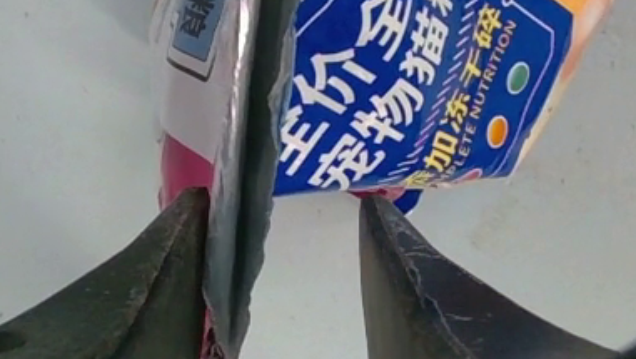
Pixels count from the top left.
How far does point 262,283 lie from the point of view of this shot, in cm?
Point 262,283 sits 43.4 cm from the camera.
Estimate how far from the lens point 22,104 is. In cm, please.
The distance between the lens and point 22,104 is 47.0 cm.
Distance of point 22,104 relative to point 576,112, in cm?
A straight line from point 576,112 to point 22,104 would be 34.6 cm long.
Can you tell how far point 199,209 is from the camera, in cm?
Point 199,209 appears at a camera distance of 13.2 cm.
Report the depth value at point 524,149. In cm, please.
Point 524,149 has a depth from the camera of 26.8 cm.
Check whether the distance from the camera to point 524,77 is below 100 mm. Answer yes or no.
no
